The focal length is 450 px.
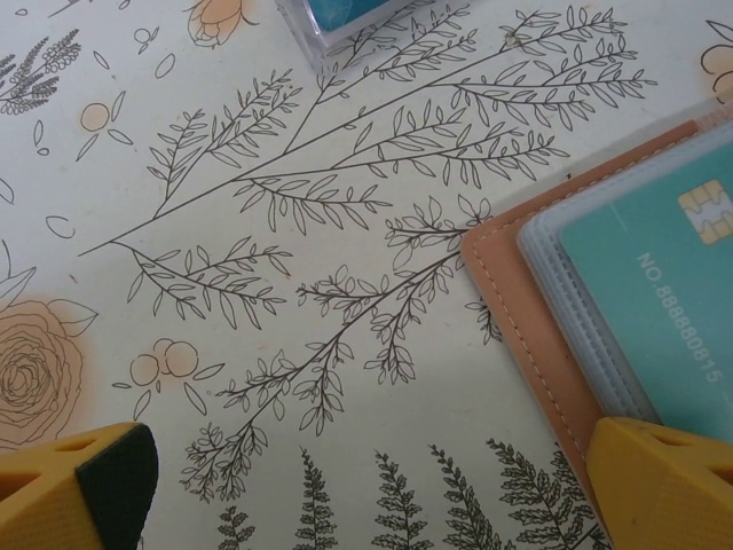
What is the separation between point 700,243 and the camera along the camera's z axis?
0.091m

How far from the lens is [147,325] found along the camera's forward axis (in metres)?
0.119

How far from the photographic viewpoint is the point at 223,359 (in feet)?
0.375

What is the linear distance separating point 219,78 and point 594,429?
0.130 meters

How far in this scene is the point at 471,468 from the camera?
10.1 centimetres

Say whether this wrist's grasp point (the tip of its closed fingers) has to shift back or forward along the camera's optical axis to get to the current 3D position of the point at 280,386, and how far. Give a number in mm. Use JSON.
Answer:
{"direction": "forward", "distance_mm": 17}

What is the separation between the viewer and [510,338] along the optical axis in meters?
0.104

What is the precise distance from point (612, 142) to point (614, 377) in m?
0.056

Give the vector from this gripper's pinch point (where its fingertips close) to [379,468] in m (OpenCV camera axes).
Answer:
(0.002, 0.010, 0.011)

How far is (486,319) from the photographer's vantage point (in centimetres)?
10.6

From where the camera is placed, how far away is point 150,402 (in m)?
0.115

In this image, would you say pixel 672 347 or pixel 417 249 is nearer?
pixel 672 347

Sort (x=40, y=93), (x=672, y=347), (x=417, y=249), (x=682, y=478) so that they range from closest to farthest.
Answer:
(x=682, y=478), (x=672, y=347), (x=417, y=249), (x=40, y=93)

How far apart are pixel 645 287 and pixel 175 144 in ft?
0.403

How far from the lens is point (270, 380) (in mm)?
112

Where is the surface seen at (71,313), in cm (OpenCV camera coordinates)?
(-8.0, 1.0, 12.3)

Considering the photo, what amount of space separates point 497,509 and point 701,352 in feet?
0.174

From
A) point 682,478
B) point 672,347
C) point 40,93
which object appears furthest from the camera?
point 40,93

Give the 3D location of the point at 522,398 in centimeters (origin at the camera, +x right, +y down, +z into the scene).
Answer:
(3.7, 2.8, 10.2)

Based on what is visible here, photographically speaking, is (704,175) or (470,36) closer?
(704,175)

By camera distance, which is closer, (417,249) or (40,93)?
(417,249)

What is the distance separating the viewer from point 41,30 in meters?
0.141

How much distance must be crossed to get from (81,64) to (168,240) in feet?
0.216

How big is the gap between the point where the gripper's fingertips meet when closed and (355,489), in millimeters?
19

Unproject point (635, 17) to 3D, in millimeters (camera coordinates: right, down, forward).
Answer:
(69, -65, 113)

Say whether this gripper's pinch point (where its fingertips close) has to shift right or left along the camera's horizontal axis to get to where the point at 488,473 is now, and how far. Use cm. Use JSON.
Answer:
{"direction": "right", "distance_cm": 2.7}
